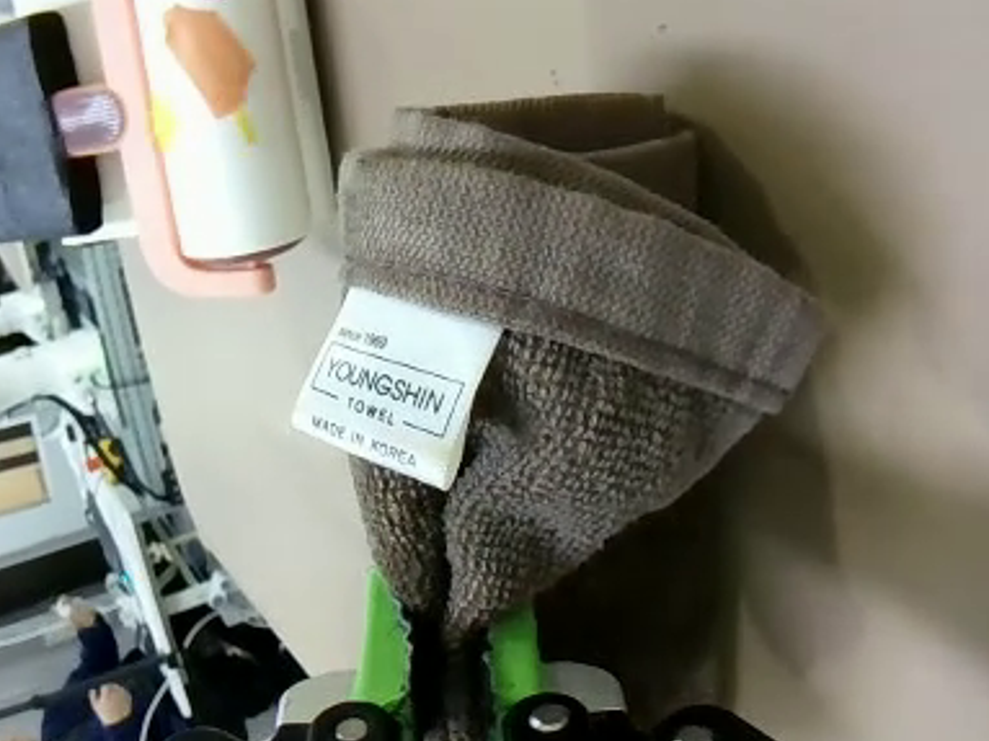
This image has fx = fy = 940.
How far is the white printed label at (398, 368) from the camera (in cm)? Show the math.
Real span ≈ 2.1 cm
Endpoints: (369, 461), (418, 306)
Span in pixels = √((418 − 369)² + (461 − 306)²) = 163 px
Distance = focal length × real span / span in pixels = 940 × 2.1 / 163 = 12.1 cm
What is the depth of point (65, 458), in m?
2.84
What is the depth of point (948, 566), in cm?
14.8
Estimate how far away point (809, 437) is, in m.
0.17
